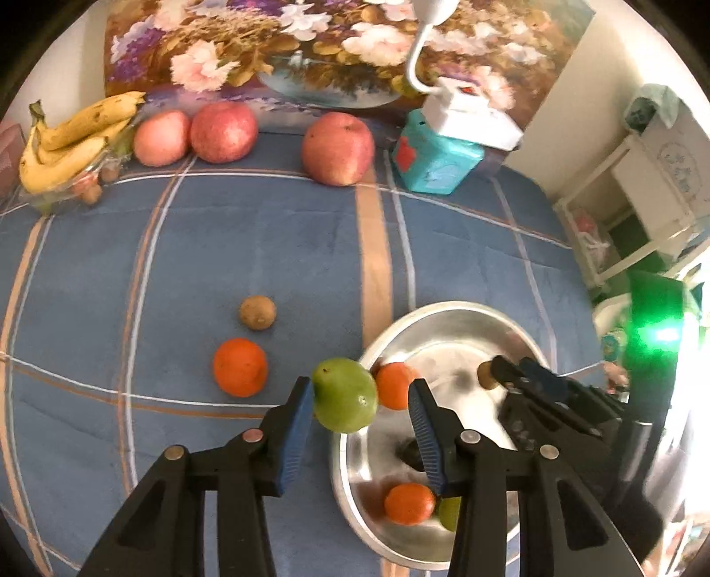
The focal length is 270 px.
1. Find the depth of the point at x=320, y=274. Measure in m. No need to be exact. Leave out the unit.
0.22
2. Is the point at x=282, y=419 less than 0.1 meters from the camera?
yes
3. Could you estimate how far the point at x=258, y=214 is from the camera? Measure in m. No need to be exact. Leave out the unit.
0.22
